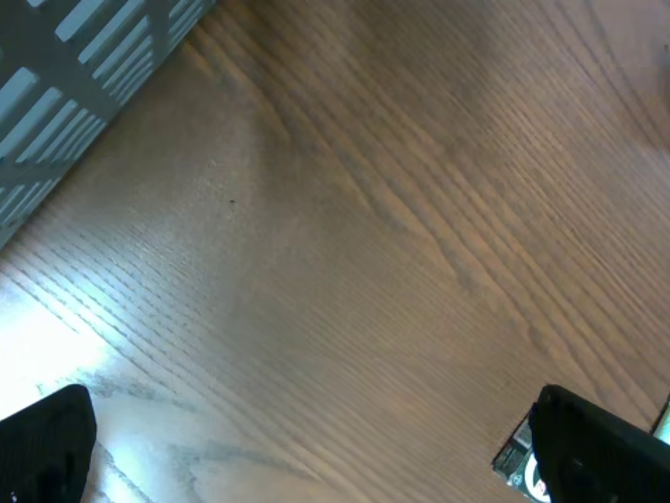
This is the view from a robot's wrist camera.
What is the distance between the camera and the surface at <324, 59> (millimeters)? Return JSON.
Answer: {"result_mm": 299}
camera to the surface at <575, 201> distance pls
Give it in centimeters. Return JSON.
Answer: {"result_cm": 37.0}
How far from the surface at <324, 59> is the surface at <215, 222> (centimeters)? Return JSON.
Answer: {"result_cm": 12.9}
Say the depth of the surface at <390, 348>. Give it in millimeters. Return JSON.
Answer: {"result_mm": 338}
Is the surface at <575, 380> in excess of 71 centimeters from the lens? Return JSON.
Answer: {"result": false}
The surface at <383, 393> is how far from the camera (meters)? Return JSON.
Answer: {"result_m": 0.340}
